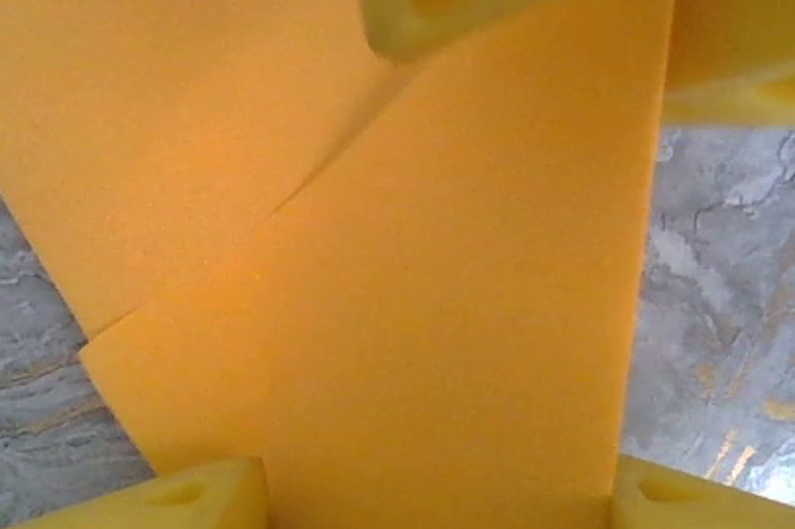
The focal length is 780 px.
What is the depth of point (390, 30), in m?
0.062
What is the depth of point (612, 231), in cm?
8.8
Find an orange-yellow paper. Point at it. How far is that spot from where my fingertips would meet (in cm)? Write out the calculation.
Where the fingertips would meet: pixel (418, 500), depth ≈ 9.3 cm
Orange-yellow paper: pixel (412, 341), depth ≈ 9.3 cm
Forward = object depth - fingertip depth = 9.3 - 9.3 = 0.0 cm
Right of the fingertips ≈ -0.1 cm
Down from the fingertips ≈ -1.9 cm
Total distance = √(forward² + right² + down²) = √(0.0² + (-0.1)² + (-1.9)²) = 1.9 cm
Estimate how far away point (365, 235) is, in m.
0.098
